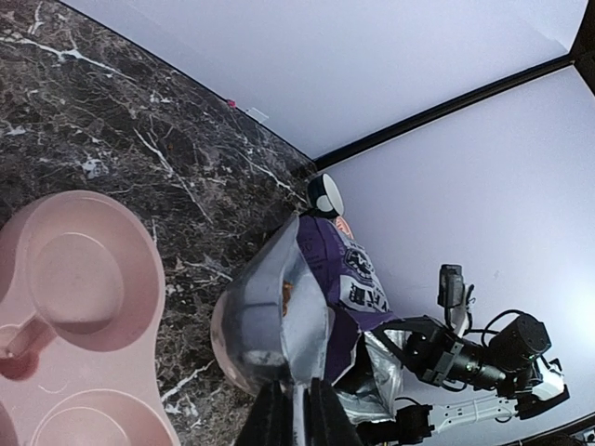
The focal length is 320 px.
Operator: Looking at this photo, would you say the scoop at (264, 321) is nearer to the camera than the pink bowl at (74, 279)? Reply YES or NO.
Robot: YES
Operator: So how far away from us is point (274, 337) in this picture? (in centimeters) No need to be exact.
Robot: That's 10 centimeters.
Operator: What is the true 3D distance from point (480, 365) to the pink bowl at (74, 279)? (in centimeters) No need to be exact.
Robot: roughly 47 centimeters
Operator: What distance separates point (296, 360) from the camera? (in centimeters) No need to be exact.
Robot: It's about 10 centimeters away.
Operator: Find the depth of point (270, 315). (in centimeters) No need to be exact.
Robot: Its depth is about 10 centimeters.
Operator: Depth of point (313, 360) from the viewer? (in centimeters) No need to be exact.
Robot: Roughly 10 centimeters.
